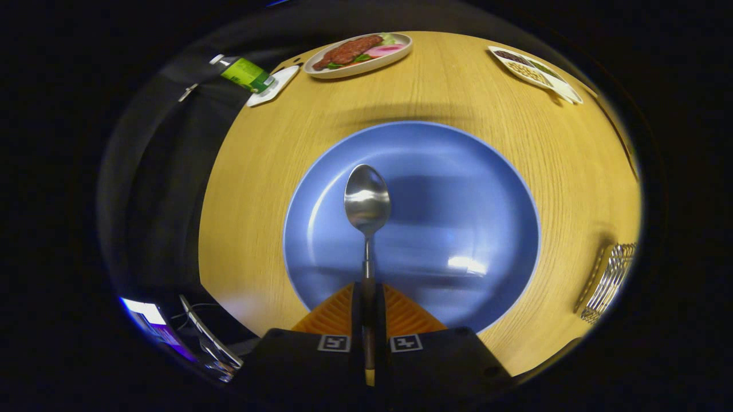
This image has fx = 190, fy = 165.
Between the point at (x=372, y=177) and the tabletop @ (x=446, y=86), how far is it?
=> roughly 17 cm
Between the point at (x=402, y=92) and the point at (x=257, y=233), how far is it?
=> roughly 28 cm
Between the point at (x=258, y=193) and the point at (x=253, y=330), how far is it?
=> roughly 27 cm
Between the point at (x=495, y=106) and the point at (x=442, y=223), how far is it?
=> roughly 17 cm
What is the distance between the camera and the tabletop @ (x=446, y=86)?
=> The camera is 16 cm from the tabletop @ (x=446, y=86).
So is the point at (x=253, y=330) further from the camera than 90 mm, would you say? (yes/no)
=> yes
